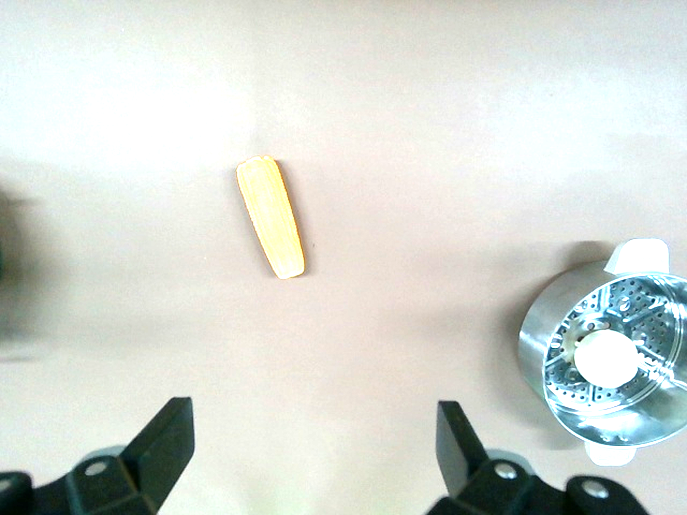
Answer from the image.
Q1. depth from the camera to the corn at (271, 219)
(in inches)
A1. Depth: 19.9 inches.

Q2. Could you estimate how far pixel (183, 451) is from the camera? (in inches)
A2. About 5.6 inches from the camera.

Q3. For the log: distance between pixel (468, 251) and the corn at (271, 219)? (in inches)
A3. Just about 10.5 inches.

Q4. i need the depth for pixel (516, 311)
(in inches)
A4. 22.9 inches or so.

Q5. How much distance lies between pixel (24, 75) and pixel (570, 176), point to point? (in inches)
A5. About 27.7 inches.

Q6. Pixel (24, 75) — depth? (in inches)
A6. Around 20.1 inches.

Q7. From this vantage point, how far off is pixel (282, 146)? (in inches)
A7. Maybe 20.9 inches.

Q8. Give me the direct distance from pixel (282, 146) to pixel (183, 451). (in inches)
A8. It's about 17.4 inches.

